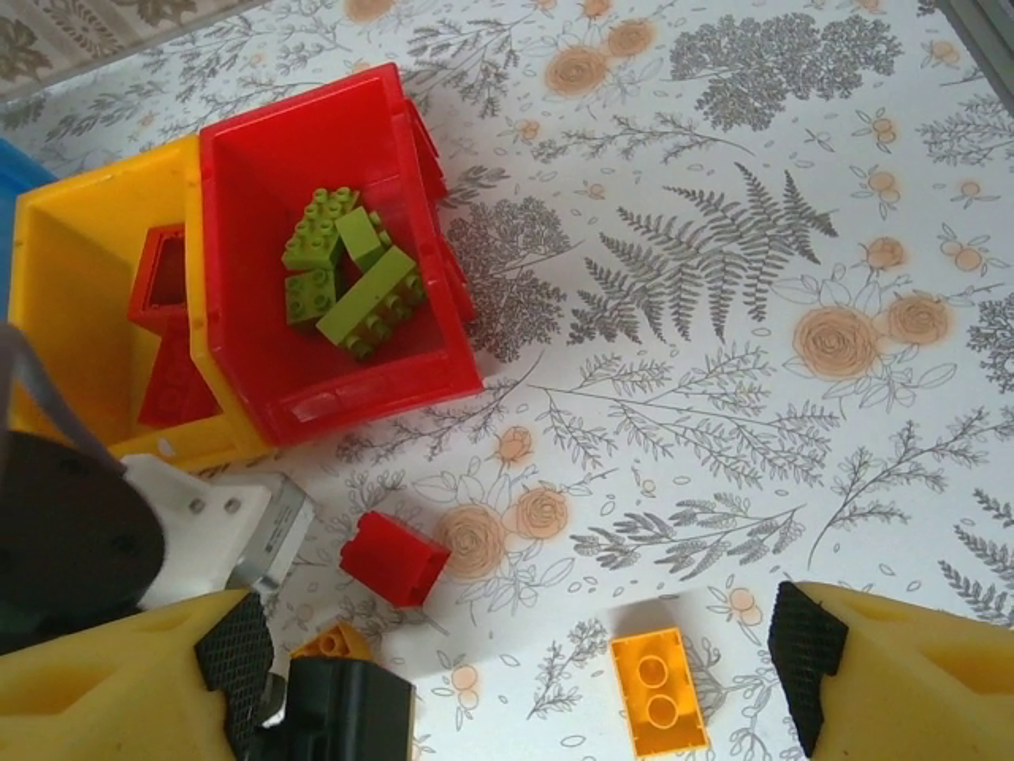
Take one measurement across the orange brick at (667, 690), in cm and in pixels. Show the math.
True size ≈ 3.1 cm
Edge pixels: (623, 701), (693, 685)
Size in pixels = sqrt((693 - 623)^2 + (701 - 685)^2) = 72 px
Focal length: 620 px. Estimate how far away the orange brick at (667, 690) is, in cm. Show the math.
Distance from the camera = focal length * true size / size in pixels = 620 * 3.1 / 72 = 26.7 cm
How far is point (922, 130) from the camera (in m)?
0.343
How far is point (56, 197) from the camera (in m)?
0.357
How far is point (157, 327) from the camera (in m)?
0.384
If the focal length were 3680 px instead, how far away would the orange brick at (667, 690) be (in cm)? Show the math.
Distance from the camera = focal length * true size / size in pixels = 3680 * 3.1 / 72 = 158.4 cm
